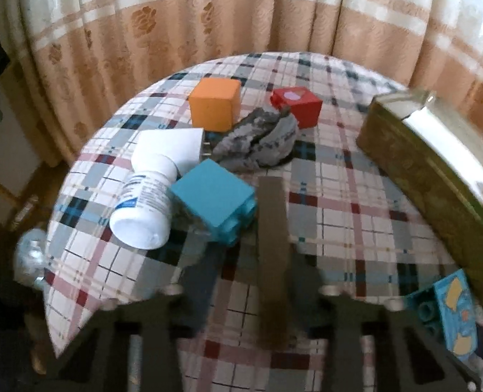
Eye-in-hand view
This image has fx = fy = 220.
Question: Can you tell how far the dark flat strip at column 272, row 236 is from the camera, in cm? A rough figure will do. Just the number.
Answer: 11

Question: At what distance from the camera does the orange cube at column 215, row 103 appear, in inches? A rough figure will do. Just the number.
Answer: 7

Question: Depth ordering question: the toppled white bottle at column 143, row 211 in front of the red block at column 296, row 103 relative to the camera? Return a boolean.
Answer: True

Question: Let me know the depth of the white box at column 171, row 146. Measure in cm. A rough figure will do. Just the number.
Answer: 15

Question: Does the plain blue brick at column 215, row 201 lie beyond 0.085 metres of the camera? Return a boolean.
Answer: True

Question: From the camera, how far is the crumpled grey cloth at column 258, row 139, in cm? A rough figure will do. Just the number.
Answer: 14

